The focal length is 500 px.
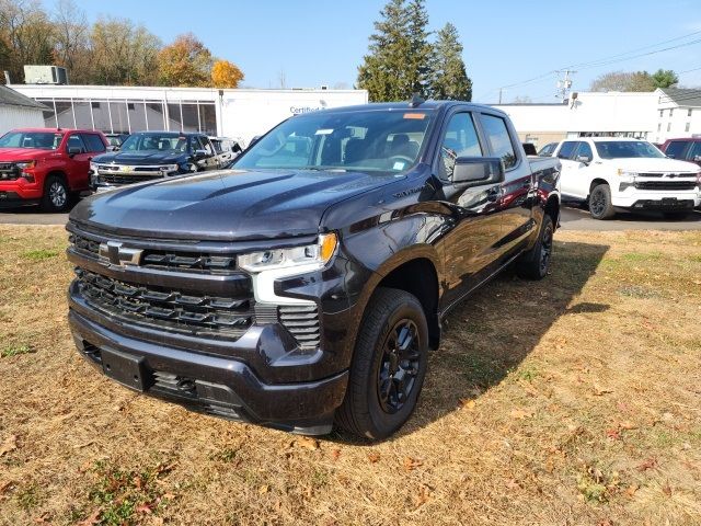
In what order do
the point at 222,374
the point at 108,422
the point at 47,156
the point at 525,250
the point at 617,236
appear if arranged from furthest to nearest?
the point at 47,156
the point at 617,236
the point at 525,250
the point at 108,422
the point at 222,374

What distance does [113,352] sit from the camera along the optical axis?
236 centimetres

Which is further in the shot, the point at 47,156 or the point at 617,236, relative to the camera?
the point at 47,156

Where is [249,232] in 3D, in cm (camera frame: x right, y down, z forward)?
(-42, -12, 207)

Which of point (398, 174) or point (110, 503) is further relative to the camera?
point (398, 174)

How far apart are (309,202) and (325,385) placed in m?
0.82

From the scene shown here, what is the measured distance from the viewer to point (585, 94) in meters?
43.7

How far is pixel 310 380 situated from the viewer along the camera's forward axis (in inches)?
84.7

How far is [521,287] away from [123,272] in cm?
465

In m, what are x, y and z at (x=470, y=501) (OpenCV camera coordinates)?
(0.57, 1.13, 2.37)

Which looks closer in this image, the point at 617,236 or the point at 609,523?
the point at 609,523

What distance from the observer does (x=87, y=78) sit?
57.4m

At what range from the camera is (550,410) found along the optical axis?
315cm

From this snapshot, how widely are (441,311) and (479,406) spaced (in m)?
0.64

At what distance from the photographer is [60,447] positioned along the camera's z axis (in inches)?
108

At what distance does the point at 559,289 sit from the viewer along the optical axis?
18.9ft

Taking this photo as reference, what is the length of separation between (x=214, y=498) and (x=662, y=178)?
437 inches

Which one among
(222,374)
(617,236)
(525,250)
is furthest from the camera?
(617,236)

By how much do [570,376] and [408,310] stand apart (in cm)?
165

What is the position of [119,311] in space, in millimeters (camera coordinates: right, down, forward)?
(-1131, 239, 2453)

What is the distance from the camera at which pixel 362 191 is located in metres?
2.51

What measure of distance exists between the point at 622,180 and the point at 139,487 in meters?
11.1

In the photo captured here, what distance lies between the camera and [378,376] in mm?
2543
